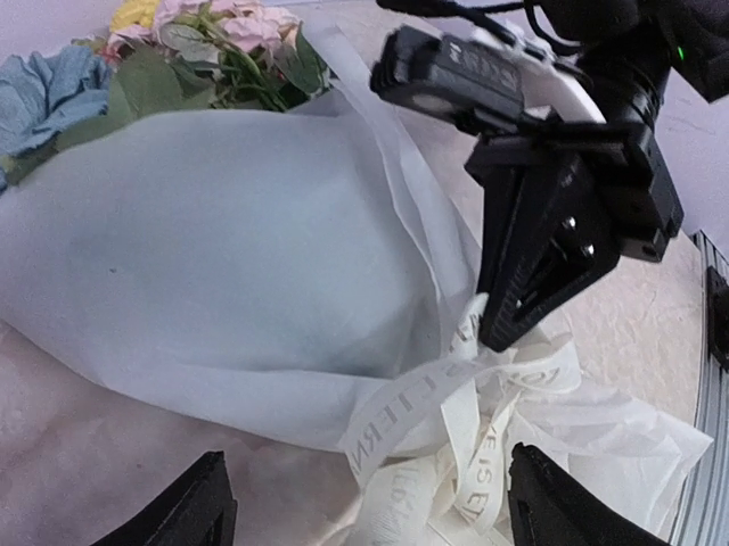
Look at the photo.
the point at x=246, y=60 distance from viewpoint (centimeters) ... 26.3
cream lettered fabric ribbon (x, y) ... x=410, y=415
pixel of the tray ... Tray not visible
